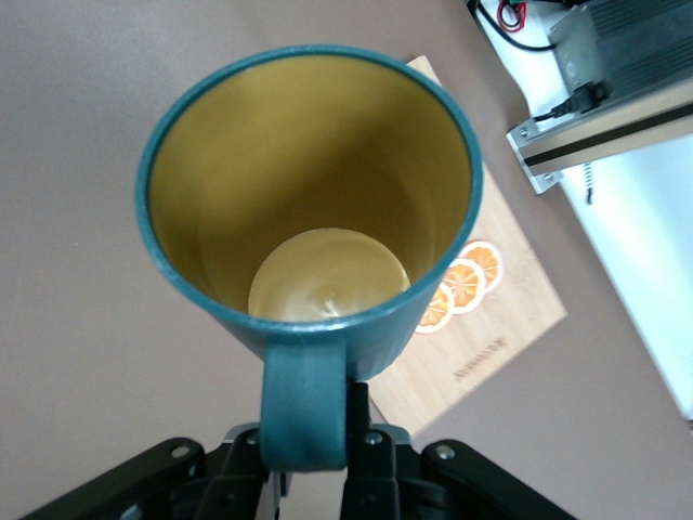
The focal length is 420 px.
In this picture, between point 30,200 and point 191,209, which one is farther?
point 30,200

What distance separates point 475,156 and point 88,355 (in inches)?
15.65

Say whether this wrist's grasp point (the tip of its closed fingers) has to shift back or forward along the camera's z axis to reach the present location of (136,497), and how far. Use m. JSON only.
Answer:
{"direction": "back", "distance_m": 0.068}

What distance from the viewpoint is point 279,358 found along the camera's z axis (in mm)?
91

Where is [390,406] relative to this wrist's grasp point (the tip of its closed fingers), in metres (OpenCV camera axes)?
(0.052, 0.084, 0.268)

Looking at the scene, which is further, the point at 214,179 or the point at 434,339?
the point at 434,339

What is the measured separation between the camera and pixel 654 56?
459 mm

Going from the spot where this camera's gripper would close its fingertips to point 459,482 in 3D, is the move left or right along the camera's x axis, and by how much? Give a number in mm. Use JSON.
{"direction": "right", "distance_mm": 36}

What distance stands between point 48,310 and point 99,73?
0.711 ft

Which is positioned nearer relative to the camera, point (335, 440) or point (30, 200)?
point (335, 440)

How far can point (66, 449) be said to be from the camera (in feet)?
1.223

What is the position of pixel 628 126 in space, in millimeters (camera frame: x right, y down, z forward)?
(229, -114, 343)

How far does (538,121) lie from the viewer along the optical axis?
484mm

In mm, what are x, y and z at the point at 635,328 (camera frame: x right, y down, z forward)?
(360, 81, 525)

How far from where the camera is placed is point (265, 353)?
0.092 metres

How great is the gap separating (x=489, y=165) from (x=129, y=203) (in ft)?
1.223

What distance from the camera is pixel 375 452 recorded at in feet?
0.369

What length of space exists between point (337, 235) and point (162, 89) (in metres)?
0.303

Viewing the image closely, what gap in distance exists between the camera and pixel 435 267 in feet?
0.296

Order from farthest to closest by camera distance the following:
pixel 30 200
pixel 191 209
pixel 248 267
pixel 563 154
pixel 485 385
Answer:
1. pixel 485 385
2. pixel 563 154
3. pixel 30 200
4. pixel 248 267
5. pixel 191 209

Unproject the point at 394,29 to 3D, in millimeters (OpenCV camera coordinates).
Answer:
(47, -249, 442)

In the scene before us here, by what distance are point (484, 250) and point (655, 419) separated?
341 mm

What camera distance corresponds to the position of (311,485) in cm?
42.7

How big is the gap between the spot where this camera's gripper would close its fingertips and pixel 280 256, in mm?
71

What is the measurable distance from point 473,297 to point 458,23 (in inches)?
11.89

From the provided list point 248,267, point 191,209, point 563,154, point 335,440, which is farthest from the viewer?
point 563,154

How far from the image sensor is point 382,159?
14.1cm
